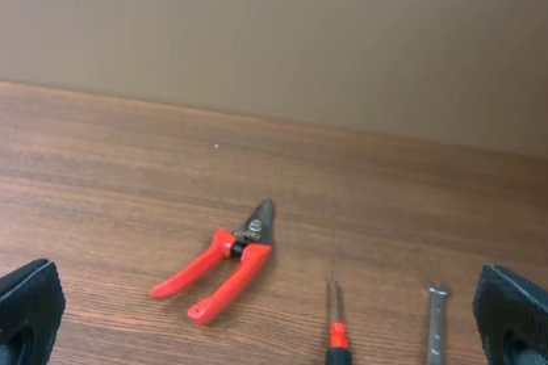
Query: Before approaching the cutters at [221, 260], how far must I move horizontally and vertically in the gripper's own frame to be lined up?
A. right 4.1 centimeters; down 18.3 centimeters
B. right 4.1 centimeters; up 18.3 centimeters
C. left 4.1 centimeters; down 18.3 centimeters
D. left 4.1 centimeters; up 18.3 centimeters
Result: C
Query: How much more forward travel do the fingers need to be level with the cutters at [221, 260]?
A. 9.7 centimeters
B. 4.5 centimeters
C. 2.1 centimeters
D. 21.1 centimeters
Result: D
